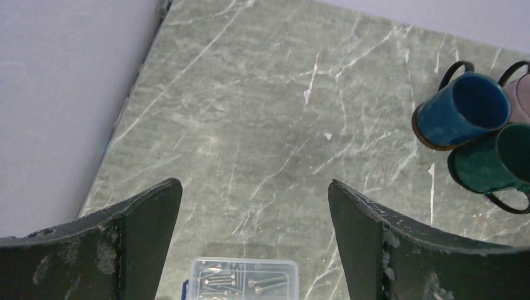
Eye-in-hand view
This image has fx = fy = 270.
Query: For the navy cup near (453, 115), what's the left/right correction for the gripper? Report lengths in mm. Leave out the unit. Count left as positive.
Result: -267
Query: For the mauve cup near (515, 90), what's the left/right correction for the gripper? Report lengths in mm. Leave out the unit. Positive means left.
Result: -364
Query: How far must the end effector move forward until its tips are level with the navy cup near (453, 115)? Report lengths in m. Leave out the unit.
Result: 0.195
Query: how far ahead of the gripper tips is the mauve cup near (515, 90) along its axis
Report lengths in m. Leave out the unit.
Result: 0.232
